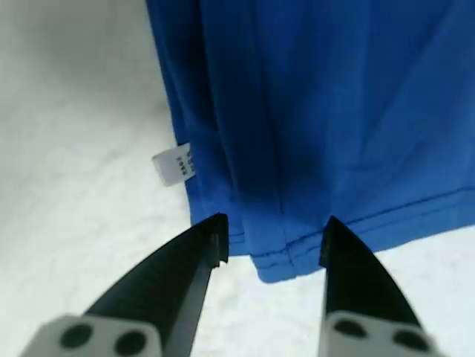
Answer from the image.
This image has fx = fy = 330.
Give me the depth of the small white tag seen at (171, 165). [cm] Estimated at 14.4cm.
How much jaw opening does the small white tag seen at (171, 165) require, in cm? It measures about 1.5cm.
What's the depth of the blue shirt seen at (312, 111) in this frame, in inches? Estimated at 5.4in.
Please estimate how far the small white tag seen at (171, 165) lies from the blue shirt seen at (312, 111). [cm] Roughly 6.3cm in a straight line.
